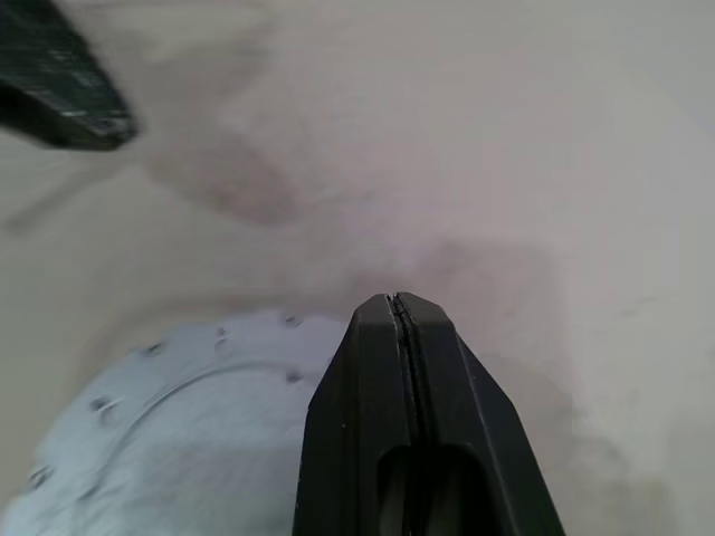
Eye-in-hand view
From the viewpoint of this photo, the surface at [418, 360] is 6.9 cm away.
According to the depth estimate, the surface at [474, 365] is 7.2 cm from the camera.
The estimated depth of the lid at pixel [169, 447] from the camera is 9.3 cm.
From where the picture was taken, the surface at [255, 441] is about 9.5 cm away.
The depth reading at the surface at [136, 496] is 8.9 cm.
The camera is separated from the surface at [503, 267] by 16.3 cm.
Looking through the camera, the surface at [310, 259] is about 16.2 cm away.
